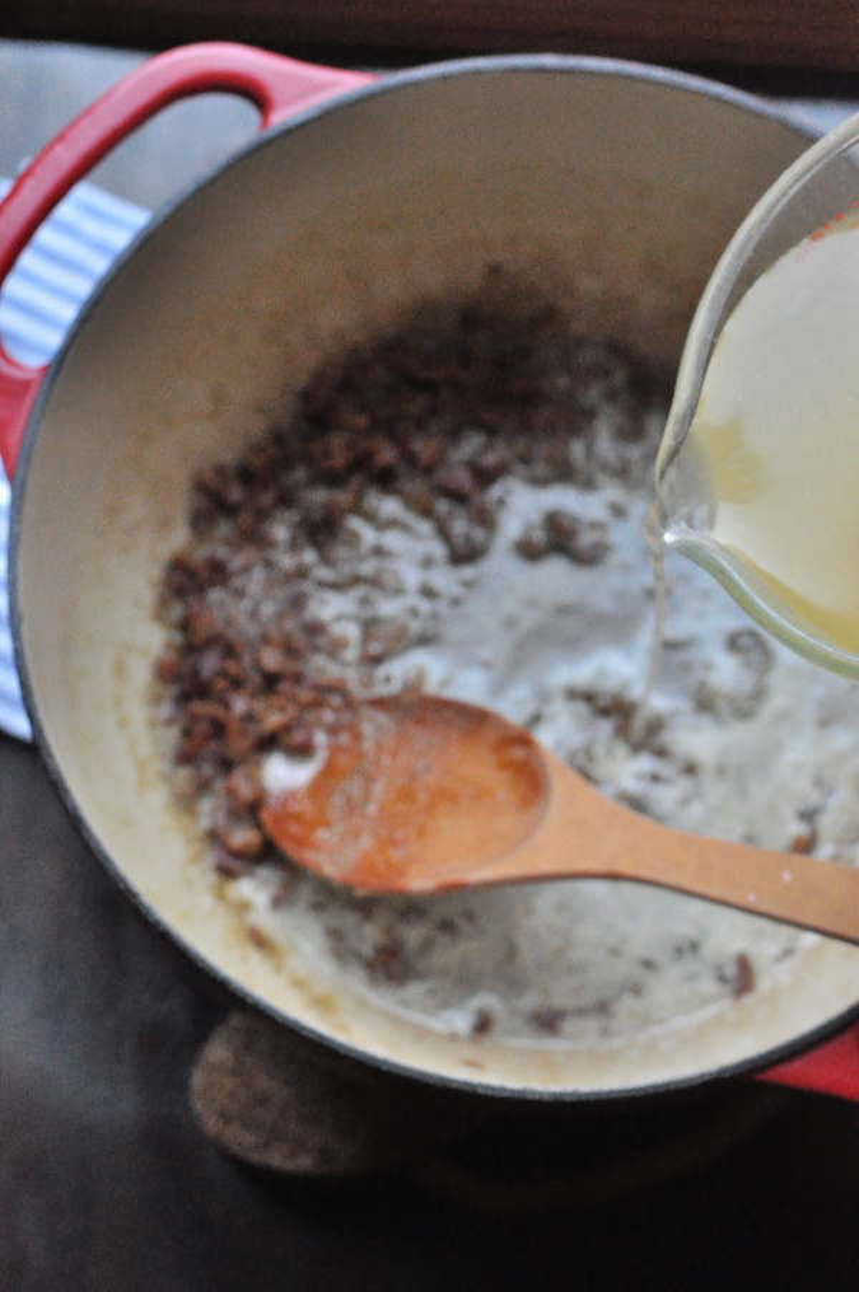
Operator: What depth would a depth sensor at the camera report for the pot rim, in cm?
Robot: 47.9 cm
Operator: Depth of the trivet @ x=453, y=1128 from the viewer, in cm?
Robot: 51.2 cm
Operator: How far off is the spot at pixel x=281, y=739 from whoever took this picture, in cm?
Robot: 54.2 cm
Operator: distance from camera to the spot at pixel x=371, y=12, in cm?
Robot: 55.6 cm
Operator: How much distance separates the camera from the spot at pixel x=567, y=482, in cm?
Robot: 56.8 cm
